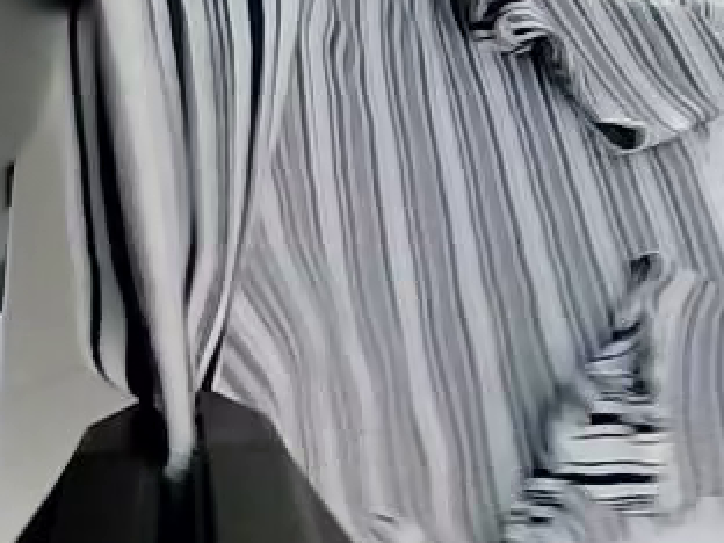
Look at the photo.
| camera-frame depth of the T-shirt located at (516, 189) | 30.0 centimeters. |
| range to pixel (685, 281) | 31.8 centimeters. |
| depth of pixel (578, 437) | 26.4 centimeters. |
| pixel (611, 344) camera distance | 29.1 centimeters. |
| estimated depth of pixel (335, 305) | 25.0 centimeters. |
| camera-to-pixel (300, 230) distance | 25.2 centimeters. |
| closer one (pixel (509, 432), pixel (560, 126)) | Pixel (509, 432). |
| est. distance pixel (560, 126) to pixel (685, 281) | 8.0 centimeters. |
